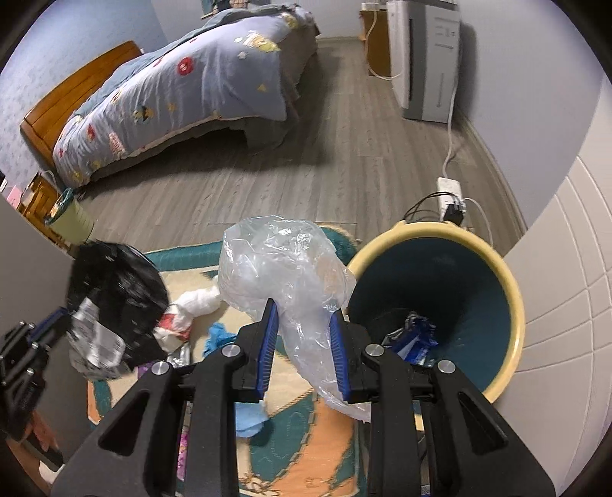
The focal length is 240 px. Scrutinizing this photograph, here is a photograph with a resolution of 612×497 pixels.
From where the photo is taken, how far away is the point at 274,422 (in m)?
0.221

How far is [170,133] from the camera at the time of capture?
803 millimetres

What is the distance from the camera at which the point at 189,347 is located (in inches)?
11.55

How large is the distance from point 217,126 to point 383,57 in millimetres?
1157

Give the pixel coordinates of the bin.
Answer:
(513, 306)

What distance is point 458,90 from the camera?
0.699 meters

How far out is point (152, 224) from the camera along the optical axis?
81.7cm

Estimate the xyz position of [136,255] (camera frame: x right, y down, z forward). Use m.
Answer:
(-0.136, 0.004, 0.158)

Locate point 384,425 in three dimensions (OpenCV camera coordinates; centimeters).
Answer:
(2.0, 4.3, 4.3)

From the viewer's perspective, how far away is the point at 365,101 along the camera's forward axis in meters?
1.006

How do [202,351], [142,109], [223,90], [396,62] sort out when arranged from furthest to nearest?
[396,62], [142,109], [223,90], [202,351]

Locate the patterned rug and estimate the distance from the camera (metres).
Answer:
(314, 450), 0.195 metres

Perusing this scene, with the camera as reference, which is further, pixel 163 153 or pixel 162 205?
pixel 163 153

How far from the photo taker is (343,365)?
0.233 ft

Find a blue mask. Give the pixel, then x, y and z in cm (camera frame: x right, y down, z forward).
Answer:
(249, 416), at (-5.8, 17.9, 20.2)

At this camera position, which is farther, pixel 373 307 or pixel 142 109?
pixel 142 109

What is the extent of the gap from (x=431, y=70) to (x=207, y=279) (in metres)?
1.056

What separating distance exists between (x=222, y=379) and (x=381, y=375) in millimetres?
48

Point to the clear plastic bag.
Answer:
(283,267)

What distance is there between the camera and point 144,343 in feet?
0.493

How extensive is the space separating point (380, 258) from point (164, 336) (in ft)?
1.028
